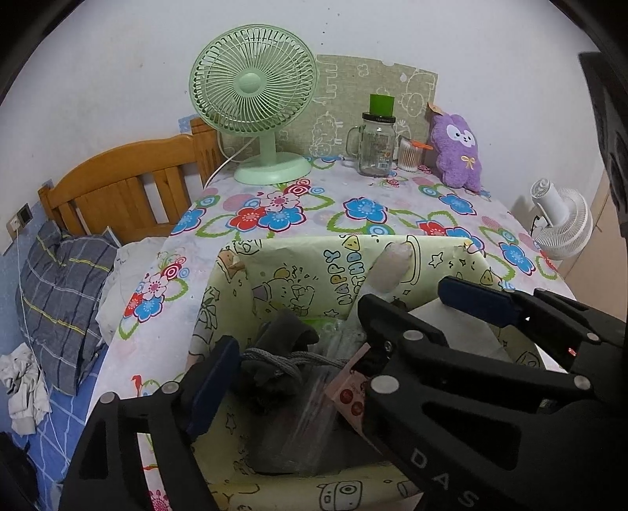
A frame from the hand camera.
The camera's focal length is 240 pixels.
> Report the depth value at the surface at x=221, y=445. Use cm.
Approx. 9.3 centimetres
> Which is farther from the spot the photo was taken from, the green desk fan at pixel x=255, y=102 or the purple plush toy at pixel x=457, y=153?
The purple plush toy
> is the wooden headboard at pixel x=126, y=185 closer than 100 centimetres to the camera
Yes
